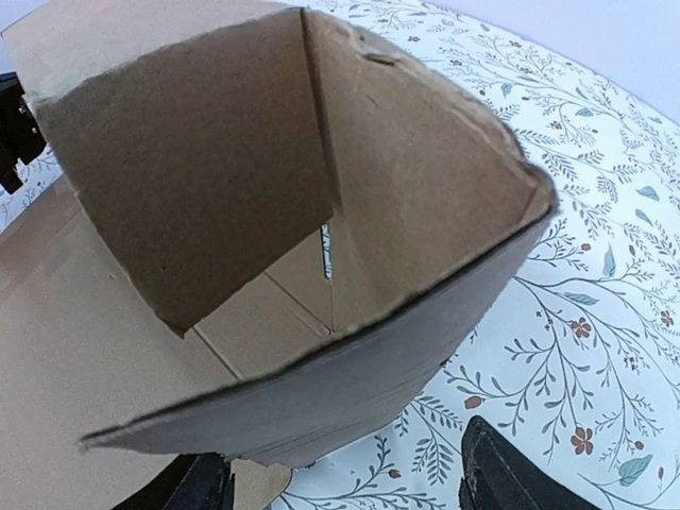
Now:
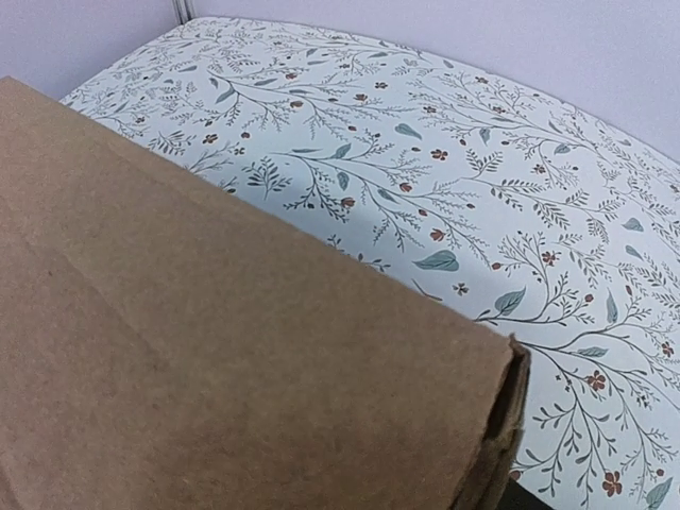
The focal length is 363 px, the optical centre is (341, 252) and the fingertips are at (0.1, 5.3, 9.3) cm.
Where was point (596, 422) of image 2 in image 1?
[574, 369]
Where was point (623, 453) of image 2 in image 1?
[600, 411]
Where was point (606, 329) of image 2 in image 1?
[599, 281]
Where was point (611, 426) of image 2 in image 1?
[590, 379]
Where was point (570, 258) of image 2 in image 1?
[571, 207]
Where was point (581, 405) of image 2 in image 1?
[560, 348]
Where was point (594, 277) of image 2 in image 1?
[595, 230]
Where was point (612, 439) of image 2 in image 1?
[590, 392]
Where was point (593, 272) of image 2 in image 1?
[595, 225]
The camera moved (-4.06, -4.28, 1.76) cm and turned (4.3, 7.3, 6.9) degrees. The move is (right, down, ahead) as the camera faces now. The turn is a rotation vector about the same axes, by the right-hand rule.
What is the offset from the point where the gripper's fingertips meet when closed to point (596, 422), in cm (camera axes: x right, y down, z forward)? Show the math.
Same point in image 1: (574, 369)
Lens distortion: too large to triangulate
Estimated depth ~ 18.6 cm
Right of the camera ~ 17.4 cm
Down from the camera ~ 11.6 cm
Offset = (right, down, depth) - fingertips = (17.4, 11.6, 18.6) - (0.1, 5.3, 9.3) = (17.3, 6.3, 9.3) cm
Between the fingers? no
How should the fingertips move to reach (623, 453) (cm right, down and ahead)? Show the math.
Same point in image 1: (600, 411)
Lens distortion: too large to triangulate
Estimated depth ~ 17.0 cm
Right of the camera ~ 19.4 cm
Down from the camera ~ 13.8 cm
Offset = (right, down, depth) - fingertips = (19.4, 13.8, 17.0) - (0.1, 5.3, 9.3) = (19.3, 8.5, 7.7) cm
Between the fingers? no
